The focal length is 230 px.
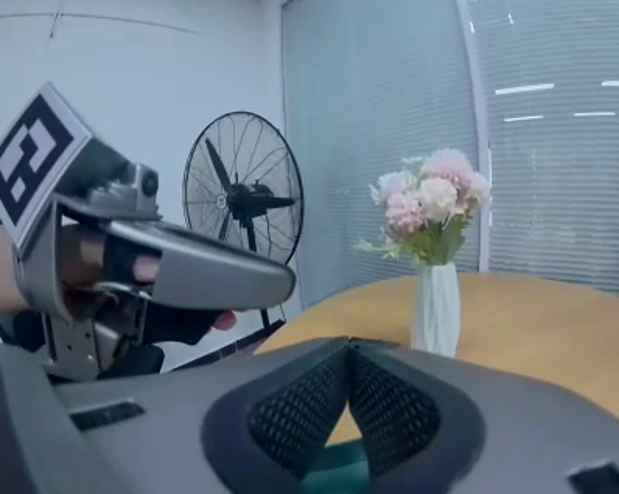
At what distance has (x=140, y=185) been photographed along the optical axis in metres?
0.14

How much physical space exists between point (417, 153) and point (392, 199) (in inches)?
30.92

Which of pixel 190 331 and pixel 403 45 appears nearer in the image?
pixel 190 331

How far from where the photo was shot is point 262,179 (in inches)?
43.97

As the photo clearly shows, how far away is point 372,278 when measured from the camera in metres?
1.18

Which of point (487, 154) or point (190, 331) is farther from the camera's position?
point (487, 154)

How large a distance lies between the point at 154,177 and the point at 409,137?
3.177ft

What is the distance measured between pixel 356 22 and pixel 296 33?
538mm

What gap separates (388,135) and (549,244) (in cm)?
78.1

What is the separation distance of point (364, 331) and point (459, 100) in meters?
0.86

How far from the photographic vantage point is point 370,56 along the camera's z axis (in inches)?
34.86

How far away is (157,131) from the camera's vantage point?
120.0 centimetres

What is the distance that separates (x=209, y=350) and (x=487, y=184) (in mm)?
1799

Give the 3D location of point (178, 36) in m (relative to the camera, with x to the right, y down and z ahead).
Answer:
(-0.938, -1.351, 1.133)

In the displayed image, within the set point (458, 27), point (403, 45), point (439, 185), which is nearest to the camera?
point (439, 185)

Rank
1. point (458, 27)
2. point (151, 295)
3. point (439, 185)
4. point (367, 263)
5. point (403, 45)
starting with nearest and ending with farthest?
point (151, 295) < point (439, 185) < point (458, 27) < point (403, 45) < point (367, 263)

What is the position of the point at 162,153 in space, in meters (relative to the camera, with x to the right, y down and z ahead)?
(-0.885, -0.530, 1.241)

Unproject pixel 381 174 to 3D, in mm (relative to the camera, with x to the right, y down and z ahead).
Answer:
(326, -330, 1001)

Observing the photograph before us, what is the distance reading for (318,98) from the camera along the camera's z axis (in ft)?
3.94

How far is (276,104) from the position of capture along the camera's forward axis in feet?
4.76

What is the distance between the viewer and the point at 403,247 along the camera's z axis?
234 millimetres

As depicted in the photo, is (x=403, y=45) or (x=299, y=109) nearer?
(x=403, y=45)

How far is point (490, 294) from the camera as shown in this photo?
0.56m
